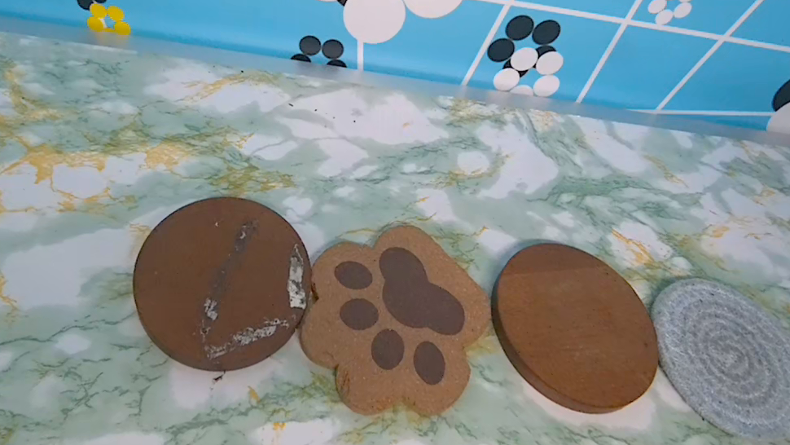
Suppose the paw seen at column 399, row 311 is pushed on its left side, camera view. Does it slide toward the scratched brown disc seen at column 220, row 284? Answer: no
Which way, right or left, should the view swing so the shot moves off the scratched brown disc and onto the paw? Answer: right
